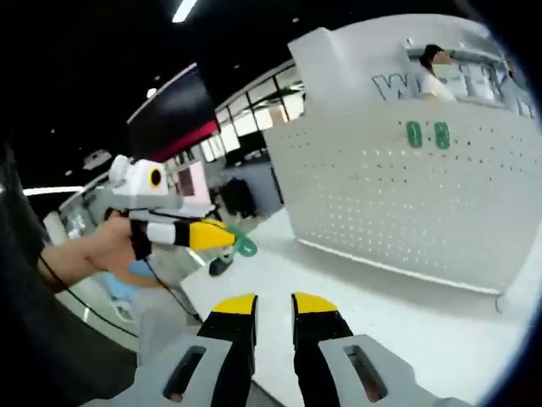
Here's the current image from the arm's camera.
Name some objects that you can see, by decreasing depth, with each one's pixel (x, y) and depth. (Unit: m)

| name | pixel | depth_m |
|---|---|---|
| large black screen | [181, 114] | 0.600 |
| black computer mouse | [218, 266] | 0.555 |

